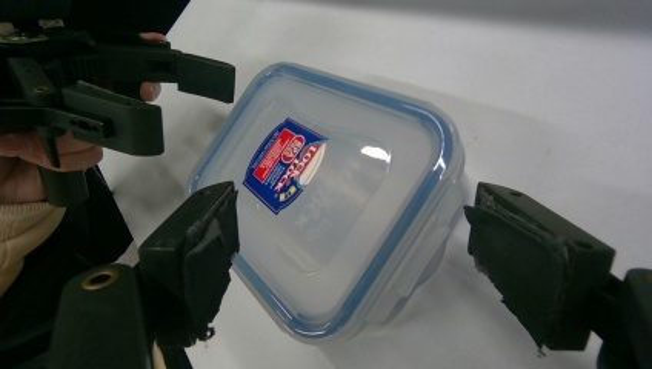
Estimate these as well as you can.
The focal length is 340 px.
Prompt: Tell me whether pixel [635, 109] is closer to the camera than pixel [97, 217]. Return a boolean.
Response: true

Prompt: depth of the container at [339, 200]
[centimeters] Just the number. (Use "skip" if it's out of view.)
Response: 11.9

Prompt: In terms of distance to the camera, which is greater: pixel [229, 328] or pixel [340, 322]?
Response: pixel [229, 328]

